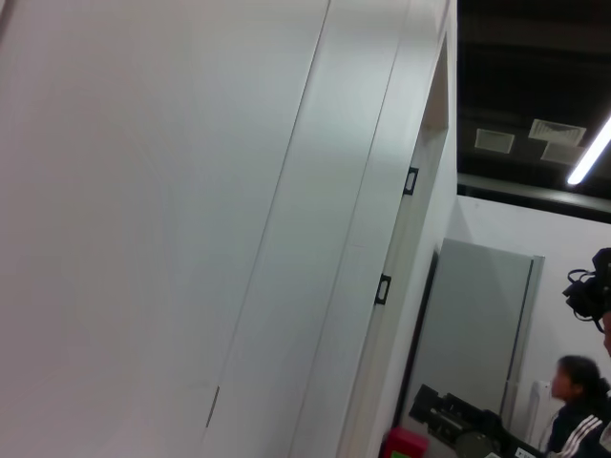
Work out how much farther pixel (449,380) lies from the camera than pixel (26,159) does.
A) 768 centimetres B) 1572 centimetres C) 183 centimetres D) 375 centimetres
C

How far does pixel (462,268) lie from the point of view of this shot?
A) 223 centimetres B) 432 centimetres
A

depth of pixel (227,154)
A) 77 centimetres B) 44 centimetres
B

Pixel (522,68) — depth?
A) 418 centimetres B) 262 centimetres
B

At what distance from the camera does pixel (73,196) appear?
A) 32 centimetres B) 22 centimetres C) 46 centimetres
A

